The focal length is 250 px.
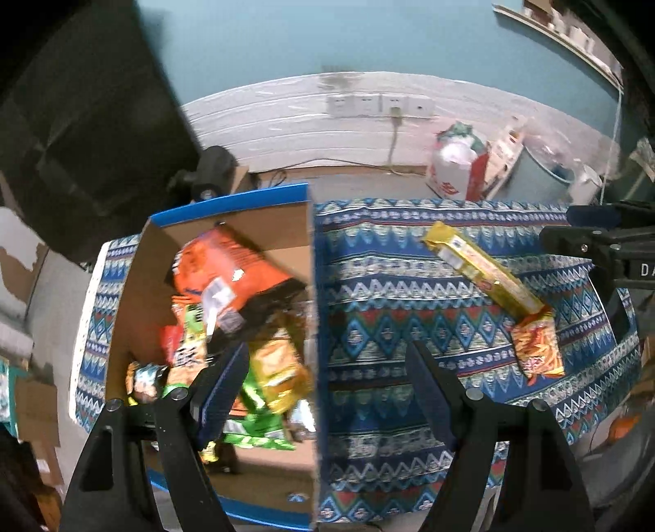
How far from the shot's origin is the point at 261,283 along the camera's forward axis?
7.57 inches

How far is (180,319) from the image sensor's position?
25.4 cm

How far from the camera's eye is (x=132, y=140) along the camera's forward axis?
0.461 m

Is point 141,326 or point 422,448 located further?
point 141,326

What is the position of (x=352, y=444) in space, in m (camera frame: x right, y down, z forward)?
(0.028, 0.173, 0.215)

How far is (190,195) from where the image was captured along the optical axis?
0.764 m

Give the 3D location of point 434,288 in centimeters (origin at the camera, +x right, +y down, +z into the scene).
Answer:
(13.6, 1.6, 29.6)

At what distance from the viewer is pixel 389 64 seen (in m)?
0.524

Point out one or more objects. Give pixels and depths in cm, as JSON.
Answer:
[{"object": "box", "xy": [229, 204], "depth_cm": 26.2}]

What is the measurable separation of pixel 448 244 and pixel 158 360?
0.401 metres

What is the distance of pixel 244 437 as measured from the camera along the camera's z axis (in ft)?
0.681

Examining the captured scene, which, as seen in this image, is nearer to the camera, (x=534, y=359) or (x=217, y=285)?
(x=217, y=285)

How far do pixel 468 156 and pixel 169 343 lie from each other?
0.817m

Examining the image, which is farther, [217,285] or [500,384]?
[500,384]

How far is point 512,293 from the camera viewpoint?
256 millimetres

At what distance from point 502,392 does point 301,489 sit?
0.844 ft

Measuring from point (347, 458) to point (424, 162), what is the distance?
3.150 feet

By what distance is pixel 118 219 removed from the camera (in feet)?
1.589
